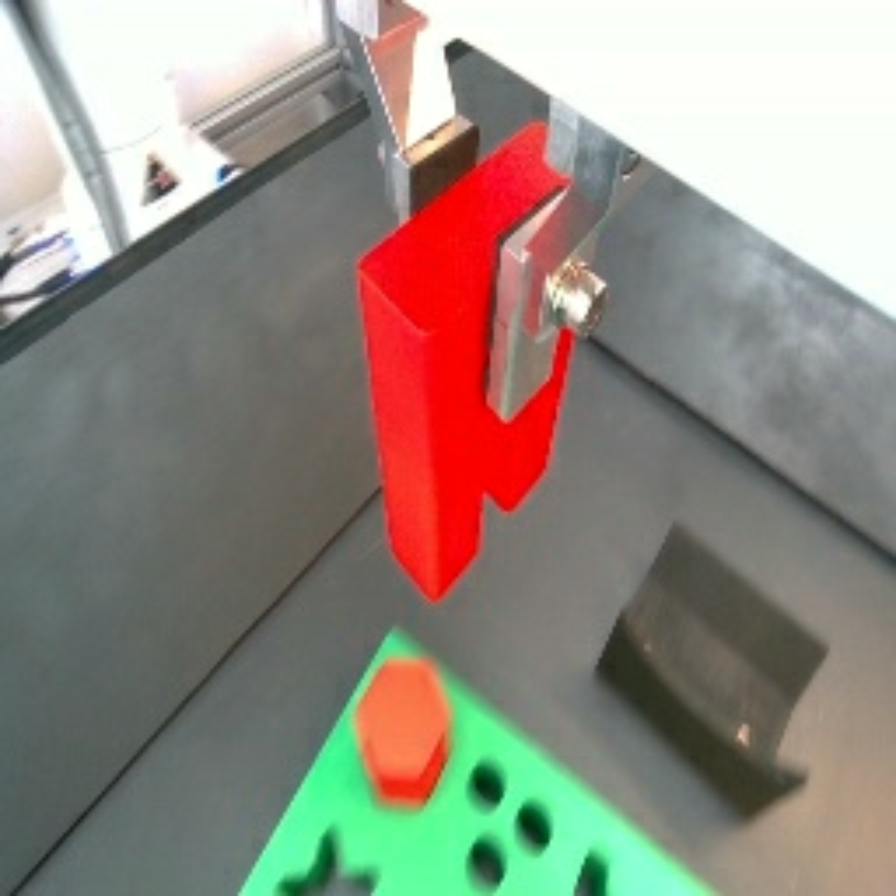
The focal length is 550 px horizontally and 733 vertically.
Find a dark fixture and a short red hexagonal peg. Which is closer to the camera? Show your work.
Dark fixture: at (719, 666), depth ≈ 40.5 cm
Short red hexagonal peg: at (407, 726), depth ≈ 29.4 cm
Compare the depths: 29.4 < 40.5
Answer: short red hexagonal peg
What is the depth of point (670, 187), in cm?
53.4
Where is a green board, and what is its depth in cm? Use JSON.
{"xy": [334, 799], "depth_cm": 32.4}
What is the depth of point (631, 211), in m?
0.550
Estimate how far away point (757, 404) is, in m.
0.493
